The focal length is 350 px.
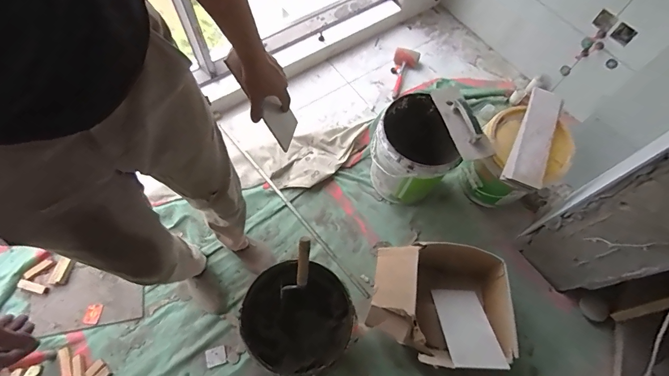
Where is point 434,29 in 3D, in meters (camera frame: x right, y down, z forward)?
(0.556, -0.889, 2.007)

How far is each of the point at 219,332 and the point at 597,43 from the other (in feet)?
6.34

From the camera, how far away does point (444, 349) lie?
121.0 centimetres

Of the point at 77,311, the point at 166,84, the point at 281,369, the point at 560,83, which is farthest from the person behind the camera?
the point at 560,83

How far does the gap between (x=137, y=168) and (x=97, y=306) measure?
3.175 feet

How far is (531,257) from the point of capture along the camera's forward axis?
1.39m

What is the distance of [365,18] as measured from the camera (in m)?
1.93

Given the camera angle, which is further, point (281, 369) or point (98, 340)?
point (98, 340)

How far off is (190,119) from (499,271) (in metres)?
1.04

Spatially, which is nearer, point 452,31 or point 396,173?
point 396,173

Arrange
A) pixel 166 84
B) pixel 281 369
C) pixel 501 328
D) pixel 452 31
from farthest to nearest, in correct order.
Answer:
pixel 452 31
pixel 501 328
pixel 281 369
pixel 166 84

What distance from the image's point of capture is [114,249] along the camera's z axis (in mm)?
697

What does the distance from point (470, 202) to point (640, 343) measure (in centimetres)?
72.1

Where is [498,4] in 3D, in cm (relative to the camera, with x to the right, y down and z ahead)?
(83.3, -93.0, 183.2)

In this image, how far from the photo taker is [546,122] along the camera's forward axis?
1284 millimetres

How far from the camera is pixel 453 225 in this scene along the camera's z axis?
1.45 m

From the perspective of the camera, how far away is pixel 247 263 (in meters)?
1.32

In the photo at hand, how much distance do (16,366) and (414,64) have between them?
2.02 m

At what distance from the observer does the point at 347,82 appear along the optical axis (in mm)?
1817

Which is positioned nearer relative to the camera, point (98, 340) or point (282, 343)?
point (282, 343)

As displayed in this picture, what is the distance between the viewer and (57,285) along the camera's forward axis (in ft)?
4.30

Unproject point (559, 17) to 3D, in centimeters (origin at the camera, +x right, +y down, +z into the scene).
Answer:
(101.6, -77.3, 164.2)

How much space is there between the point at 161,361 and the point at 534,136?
1520mm
